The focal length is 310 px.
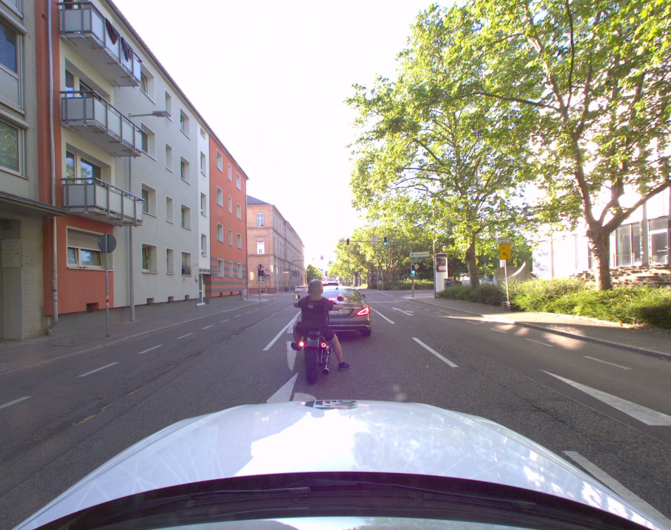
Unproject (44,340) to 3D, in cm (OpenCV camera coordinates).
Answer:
(-833, 213, 863)

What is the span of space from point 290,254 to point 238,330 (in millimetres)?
57385

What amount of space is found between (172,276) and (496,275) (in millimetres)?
18099

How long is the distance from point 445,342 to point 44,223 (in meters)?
12.1

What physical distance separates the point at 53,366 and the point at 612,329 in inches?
552

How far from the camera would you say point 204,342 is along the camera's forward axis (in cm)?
858

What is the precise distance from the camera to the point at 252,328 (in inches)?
432

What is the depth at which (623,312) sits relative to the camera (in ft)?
31.6

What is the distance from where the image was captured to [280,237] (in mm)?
55879

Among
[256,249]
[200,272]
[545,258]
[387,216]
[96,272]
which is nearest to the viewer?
[96,272]

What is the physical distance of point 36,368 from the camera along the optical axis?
6102 millimetres

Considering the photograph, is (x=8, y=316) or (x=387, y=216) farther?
(x=387, y=216)

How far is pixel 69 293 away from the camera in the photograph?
9.93m

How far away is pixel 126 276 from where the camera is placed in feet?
42.0

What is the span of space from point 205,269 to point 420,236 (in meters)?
37.7

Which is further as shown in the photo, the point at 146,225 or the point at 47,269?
the point at 146,225

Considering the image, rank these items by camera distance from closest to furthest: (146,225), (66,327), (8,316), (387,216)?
(8,316), (66,327), (146,225), (387,216)

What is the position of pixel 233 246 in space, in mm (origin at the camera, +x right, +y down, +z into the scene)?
(-9007, -1552, 27410)

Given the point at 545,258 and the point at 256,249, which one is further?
the point at 256,249

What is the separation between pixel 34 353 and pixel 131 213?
5986mm

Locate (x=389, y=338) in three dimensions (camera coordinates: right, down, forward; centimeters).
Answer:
(143, 197, 839)

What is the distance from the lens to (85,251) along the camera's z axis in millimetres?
11196

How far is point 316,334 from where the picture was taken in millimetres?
4756
